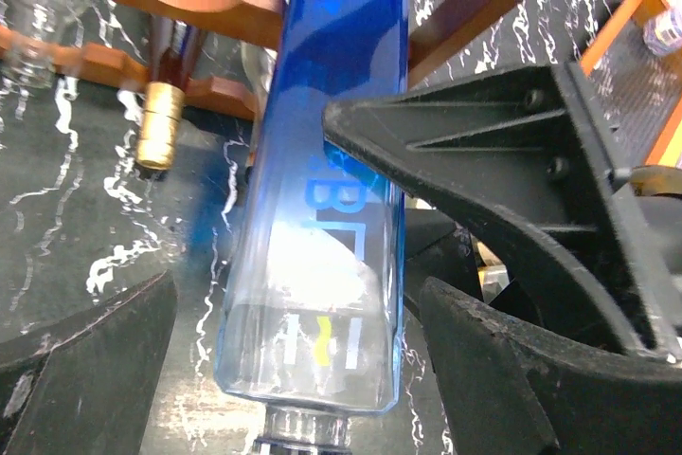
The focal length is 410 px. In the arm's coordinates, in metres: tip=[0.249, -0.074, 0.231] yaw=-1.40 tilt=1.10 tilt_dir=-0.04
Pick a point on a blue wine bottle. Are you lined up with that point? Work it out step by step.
Blue wine bottle: at (308, 359)
Where the gripper would land if lowered vertically: (295, 280)
Gap right in the image ≈ 0.002 m
Gap up in the image ≈ -0.028 m
Image right, in the arm's axes = (cos(yaw), sin(yaw)) = (cos(-1.40), sin(-1.40)) = (0.170, -0.985)
Image up, in the arm's axes = (-sin(yaw), cos(yaw)) = (0.985, 0.170)
Move = gap right × image right + gap up × image up = 0.002 × (0.170, -0.985) + (-0.028) × (0.985, 0.170) = (-0.027, -0.007) m
New position = tip + move = (0.249, -0.074) + (-0.027, -0.007) = (0.222, -0.081) m
Distance to move = √((-0.027)² + (-0.007)²) = 0.028 m
Lined up (within 0.02 m)? 0.028 ≥ 0.02, so no
